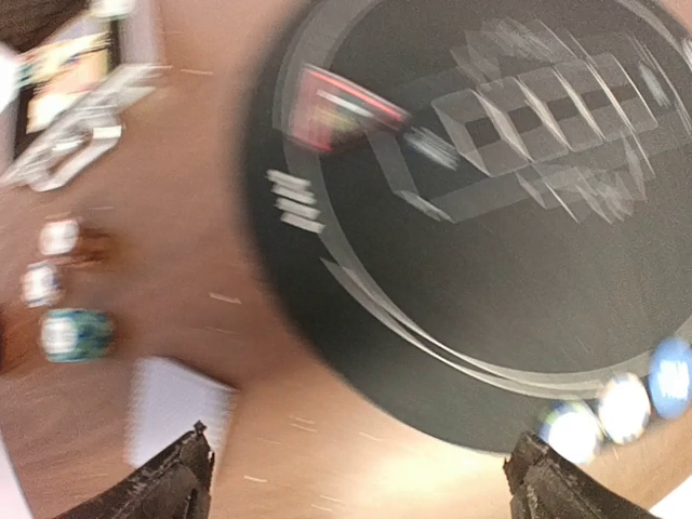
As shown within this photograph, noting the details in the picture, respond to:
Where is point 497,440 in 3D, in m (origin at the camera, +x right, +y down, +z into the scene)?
(0.089, 0.106, 0.199)

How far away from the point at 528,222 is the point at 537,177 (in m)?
0.033

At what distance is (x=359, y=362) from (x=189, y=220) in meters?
0.157

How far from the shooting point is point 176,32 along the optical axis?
28.1 cm

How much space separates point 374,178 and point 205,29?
0.768ft

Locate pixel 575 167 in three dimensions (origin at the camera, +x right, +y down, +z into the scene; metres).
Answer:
(0.154, -0.072, 0.216)

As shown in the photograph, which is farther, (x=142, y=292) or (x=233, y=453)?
(x=142, y=292)

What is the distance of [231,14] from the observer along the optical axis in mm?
274

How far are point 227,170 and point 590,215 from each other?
25.8 cm

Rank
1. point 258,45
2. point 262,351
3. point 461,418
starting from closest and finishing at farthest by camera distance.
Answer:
point 461,418 < point 262,351 < point 258,45

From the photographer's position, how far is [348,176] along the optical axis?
23.4cm

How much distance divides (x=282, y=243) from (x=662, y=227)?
0.905ft

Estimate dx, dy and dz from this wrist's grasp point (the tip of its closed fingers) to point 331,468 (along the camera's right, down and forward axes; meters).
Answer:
(-0.016, 0.074, 0.117)

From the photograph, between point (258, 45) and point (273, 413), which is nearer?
point (273, 413)

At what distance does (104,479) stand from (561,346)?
372 mm

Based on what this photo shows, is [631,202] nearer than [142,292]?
Yes

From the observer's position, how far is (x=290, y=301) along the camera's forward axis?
227mm

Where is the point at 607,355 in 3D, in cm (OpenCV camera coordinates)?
(16.6, 5.6, 19.6)

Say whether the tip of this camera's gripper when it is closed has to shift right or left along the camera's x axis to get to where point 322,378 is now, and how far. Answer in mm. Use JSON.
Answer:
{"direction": "left", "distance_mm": 21}

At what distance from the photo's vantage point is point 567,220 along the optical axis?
8.36 inches

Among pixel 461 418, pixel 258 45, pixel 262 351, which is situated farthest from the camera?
pixel 258 45

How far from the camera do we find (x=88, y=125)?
0.262m

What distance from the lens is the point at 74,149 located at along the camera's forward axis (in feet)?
0.859

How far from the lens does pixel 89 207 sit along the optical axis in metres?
0.263

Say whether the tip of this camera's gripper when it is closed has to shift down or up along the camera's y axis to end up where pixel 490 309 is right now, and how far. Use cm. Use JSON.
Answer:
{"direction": "up", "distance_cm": 2.9}

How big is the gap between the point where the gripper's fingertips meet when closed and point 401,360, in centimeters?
12.3

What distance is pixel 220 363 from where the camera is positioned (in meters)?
0.228
